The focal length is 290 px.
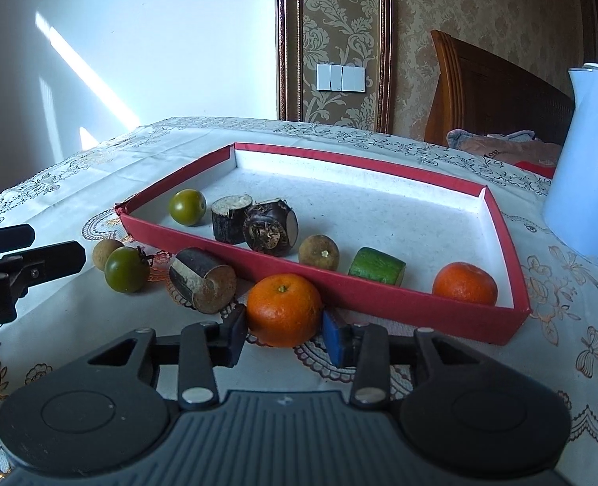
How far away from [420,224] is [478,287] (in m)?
0.121

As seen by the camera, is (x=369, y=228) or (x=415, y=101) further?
(x=415, y=101)

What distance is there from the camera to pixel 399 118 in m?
1.051

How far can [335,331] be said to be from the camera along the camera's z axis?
0.105m

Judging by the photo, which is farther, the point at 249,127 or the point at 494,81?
the point at 494,81

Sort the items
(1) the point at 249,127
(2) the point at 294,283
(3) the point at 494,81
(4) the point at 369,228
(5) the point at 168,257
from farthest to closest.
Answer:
(3) the point at 494,81
(1) the point at 249,127
(4) the point at 369,228
(5) the point at 168,257
(2) the point at 294,283

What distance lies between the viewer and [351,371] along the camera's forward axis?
14.6cm

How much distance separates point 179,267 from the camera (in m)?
0.174

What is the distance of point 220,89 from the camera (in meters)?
0.833

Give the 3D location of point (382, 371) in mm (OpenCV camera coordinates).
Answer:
(21, 32, 67)

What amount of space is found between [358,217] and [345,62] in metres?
0.805

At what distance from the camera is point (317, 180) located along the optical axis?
339 mm

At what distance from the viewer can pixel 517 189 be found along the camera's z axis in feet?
1.195

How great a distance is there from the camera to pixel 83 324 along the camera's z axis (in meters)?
0.157

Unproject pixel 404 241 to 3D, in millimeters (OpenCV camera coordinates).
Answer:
(91, -1, 243)

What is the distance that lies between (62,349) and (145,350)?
136 mm

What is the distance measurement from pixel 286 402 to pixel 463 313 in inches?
5.24

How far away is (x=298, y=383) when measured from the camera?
0.141 meters

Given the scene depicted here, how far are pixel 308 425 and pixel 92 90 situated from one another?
1.078 metres

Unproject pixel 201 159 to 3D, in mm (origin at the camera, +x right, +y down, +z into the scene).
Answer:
(-113, -97, 319)

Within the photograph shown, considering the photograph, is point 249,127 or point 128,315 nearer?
point 128,315

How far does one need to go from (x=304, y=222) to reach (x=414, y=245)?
0.100 metres

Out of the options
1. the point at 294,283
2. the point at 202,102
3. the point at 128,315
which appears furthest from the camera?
the point at 202,102
